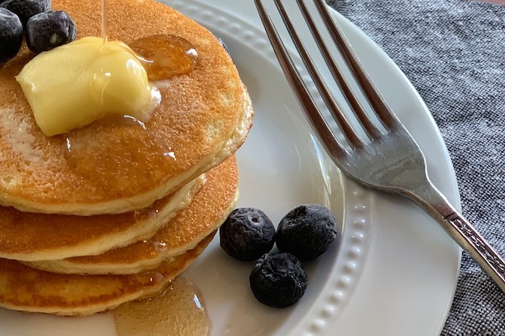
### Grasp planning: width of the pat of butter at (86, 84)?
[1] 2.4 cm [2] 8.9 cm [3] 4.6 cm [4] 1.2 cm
[1] 2.4 cm

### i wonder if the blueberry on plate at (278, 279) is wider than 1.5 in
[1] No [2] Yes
[1] No

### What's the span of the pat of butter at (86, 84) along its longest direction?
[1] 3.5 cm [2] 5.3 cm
[1] 3.5 cm

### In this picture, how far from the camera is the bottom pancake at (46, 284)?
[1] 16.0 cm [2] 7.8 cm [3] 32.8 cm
[3] 32.8 cm

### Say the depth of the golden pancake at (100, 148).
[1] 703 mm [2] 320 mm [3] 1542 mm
[2] 320 mm

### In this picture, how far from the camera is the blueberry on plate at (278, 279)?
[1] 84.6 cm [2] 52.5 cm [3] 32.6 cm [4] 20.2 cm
[3] 32.6 cm

